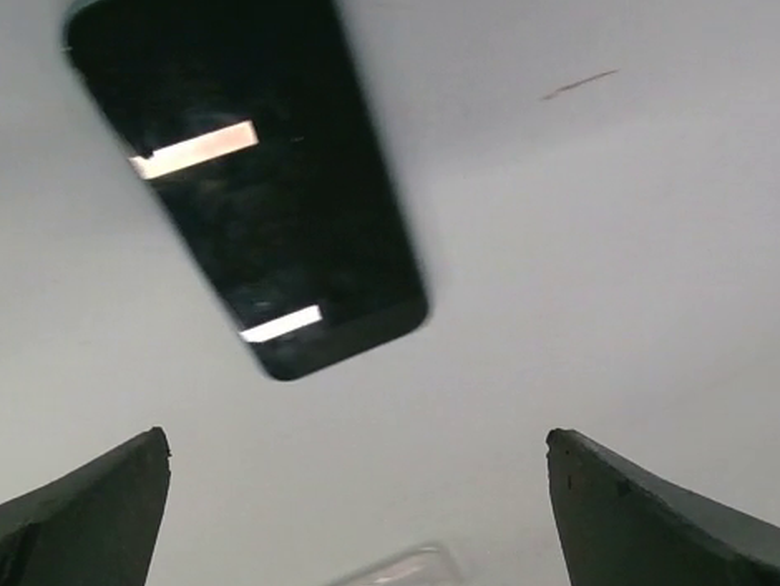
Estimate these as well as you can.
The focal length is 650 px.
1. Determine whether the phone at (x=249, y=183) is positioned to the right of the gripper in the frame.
no
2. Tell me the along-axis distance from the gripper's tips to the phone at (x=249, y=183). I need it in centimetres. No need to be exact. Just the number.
9
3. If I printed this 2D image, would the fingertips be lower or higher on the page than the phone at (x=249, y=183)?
lower
